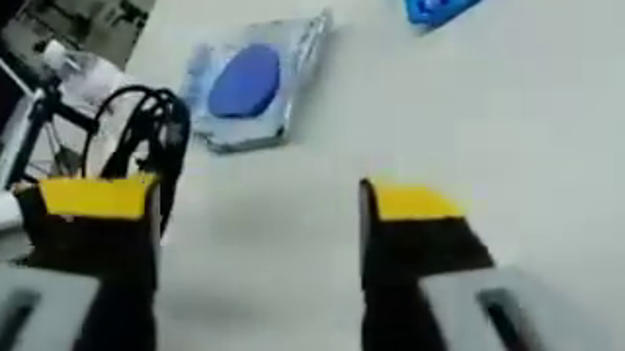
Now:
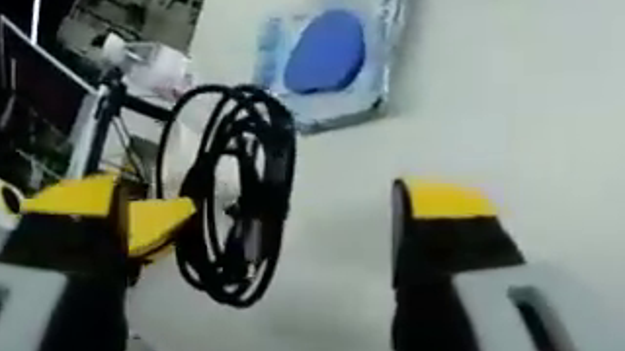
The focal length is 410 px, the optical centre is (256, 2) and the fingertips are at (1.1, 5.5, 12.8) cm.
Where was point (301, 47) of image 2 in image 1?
[225, 75]
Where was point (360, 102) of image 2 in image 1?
[267, 129]
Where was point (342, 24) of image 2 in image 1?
[263, 58]
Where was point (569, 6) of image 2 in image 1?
[459, 63]
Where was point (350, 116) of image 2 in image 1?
[256, 140]
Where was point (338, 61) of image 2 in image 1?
[255, 91]
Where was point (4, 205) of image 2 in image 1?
out of view
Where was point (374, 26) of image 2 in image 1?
[288, 62]
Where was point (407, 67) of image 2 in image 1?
[313, 102]
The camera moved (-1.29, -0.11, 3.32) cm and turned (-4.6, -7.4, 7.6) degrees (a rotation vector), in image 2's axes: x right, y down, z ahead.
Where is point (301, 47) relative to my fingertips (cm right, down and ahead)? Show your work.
In image 1: (225, 75)
Lens distortion: too large to triangulate
Depth by eye ≈ 37.7 cm
Right of the camera = (x - centre x) × depth / focal length = (301 - 256) × 37.7 / 410 = 4.1 cm
Down from the camera = (y - centre y) × depth / focal length = (47 - 2) × 37.7 / 410 = 4.1 cm
Offset = (right, down, depth) - fingertips = (4.1, 4.1, 37.7) - (1.1, 5.5, 12.8) = (3.0, -1.4, 24.9) cm
Between the fingers? no
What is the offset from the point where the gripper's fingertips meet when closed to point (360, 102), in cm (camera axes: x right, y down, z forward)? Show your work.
In image 1: (267, 129)
Lens distortion: too large to triangulate
Depth by eye ≈ 27.0 cm
Right of the camera ≈ 7.1 cm
Down from the camera ≈ 6.9 cm
Offset = (right, down, depth) - fingertips = (7.1, 6.9, 27.0) - (1.1, 5.5, 12.8) = (6.0, 1.4, 14.2) cm
Between the fingers? no
